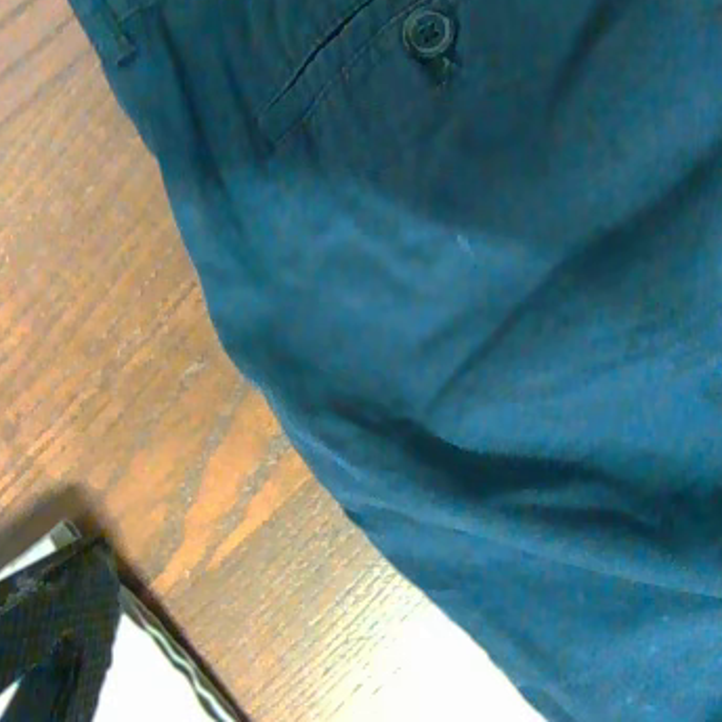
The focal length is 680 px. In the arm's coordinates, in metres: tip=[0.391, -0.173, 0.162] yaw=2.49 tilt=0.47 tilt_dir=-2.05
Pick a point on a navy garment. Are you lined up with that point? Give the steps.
Navy garment: at (655, 229)
Going straight down, the gripper lands at: (483, 466)
Gap right in the image ≈ 0.048 m
Gap up in the image ≈ 0.068 m
Image right, in the arm's axes = (cos(yaw), sin(yaw)) = (cos(2.49), sin(2.49)) = (-0.795, 0.606)
Image up, in the arm's axes = (-sin(yaw), cos(yaw)) = (-0.606, -0.795)
Move = gap right × image right + gap up × image up = 0.048 × (-0.795, 0.606) + 0.068 × (-0.606, -0.795) = (-0.079, -0.025) m
Goal = tip + move = (0.391, -0.173) + (-0.079, -0.025) = (0.312, -0.198) m
Length of the move = √((-0.079)² + (-0.025)²) = 0.083 m
Lined up (within 0.02 m)? 0.083 ≥ 0.02, so no
